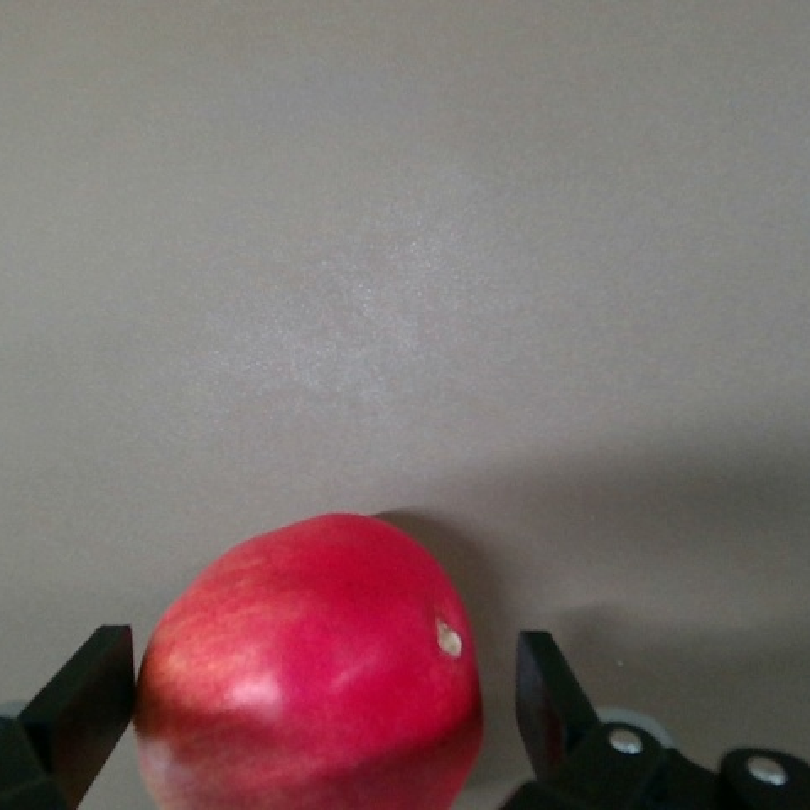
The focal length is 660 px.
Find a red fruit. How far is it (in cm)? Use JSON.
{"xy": [307, 682], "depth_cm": 11.7}
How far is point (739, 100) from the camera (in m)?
0.163
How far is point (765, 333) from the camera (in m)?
0.161
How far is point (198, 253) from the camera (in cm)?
19.9
